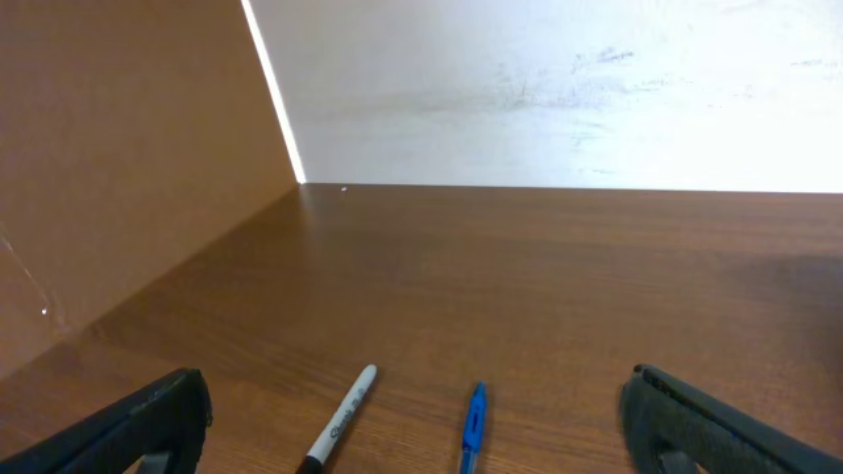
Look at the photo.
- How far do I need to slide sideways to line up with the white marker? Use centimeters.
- Roughly 6.7 cm left for the white marker.
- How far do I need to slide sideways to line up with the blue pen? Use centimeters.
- Roughly 3.3 cm right for the blue pen.
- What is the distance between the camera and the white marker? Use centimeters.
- Close to 27.5 cm.
